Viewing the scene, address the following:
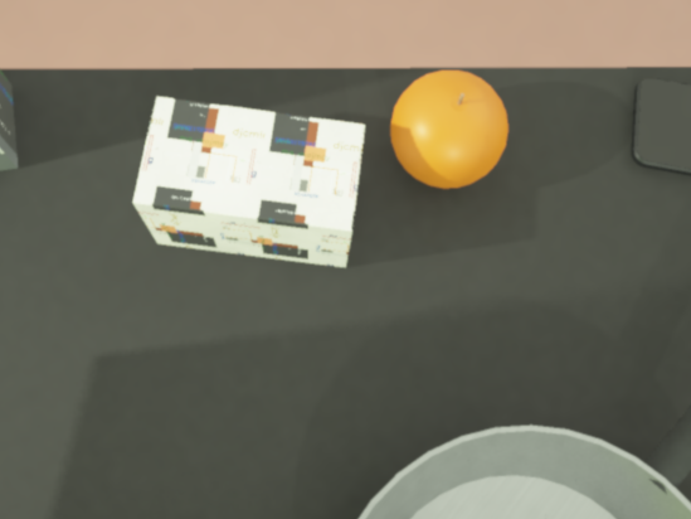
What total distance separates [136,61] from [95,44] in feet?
0.301

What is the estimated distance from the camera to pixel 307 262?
49.2 cm

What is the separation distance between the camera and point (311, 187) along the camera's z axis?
42.8 cm

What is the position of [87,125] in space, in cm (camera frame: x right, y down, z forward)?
(-17.7, -9.2, 51.4)

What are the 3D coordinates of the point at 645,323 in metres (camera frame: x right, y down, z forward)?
(0.201, 0.043, 0.492)

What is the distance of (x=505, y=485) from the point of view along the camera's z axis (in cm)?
45.3

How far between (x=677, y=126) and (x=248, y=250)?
0.319m

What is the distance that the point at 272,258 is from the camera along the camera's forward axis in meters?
0.492

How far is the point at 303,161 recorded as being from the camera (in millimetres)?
432

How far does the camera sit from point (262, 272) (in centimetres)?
48.9

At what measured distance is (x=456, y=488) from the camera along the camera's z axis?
451 millimetres

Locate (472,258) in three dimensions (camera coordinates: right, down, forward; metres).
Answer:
(0.086, 0.000, 0.499)

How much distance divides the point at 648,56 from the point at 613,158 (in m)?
1.205

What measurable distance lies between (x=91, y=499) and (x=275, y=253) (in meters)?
0.183

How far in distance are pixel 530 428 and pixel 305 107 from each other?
0.266 meters

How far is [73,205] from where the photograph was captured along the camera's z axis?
19.53 inches

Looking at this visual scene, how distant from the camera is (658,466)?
422mm
